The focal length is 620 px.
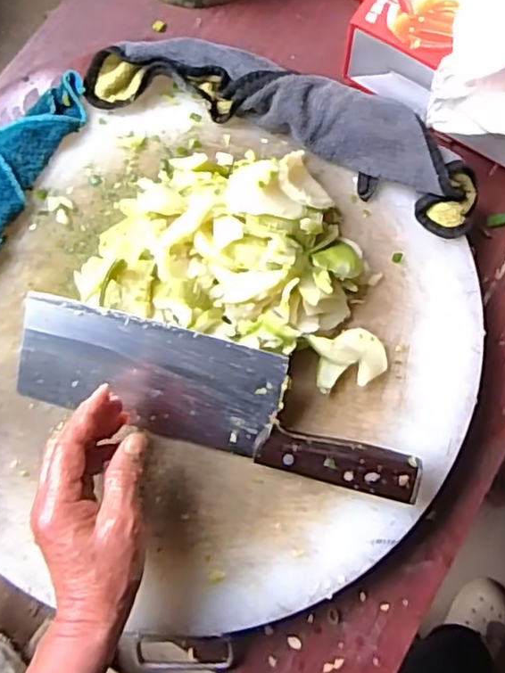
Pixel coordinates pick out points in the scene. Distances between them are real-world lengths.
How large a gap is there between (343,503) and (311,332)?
5.30 inches

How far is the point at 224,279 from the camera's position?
48.6 centimetres

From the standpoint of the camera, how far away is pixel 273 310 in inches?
19.00

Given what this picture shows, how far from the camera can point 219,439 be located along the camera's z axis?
0.498 metres

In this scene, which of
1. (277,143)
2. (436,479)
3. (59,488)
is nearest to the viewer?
(59,488)

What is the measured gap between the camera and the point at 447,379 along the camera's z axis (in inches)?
19.57

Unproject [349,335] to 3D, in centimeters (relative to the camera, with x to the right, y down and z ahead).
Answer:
(8.0, -0.2, 49.7)

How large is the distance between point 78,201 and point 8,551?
0.931 feet

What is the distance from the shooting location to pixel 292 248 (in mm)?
480

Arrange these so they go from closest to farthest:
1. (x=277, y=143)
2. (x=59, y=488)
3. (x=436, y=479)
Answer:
(x=59, y=488), (x=436, y=479), (x=277, y=143)

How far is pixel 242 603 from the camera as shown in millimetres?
490

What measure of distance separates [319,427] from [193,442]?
0.100 metres

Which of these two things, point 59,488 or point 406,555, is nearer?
point 59,488

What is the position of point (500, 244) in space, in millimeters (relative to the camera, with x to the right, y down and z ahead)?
(236, -87, 557)

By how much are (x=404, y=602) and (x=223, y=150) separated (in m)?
0.416

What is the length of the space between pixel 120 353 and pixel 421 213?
0.900 feet

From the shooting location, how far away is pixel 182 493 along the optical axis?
50.5 centimetres

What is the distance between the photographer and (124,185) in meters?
0.551

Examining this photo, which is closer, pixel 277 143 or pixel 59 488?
pixel 59 488

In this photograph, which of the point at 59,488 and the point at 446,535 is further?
the point at 446,535

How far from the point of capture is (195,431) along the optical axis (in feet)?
1.646

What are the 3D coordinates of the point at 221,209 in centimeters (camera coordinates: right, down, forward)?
(-2.3, -10.2, 48.6)

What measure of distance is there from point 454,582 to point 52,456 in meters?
1.212
